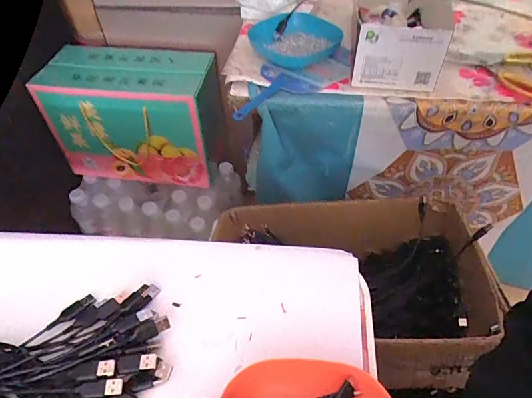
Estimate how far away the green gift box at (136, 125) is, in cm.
82.7
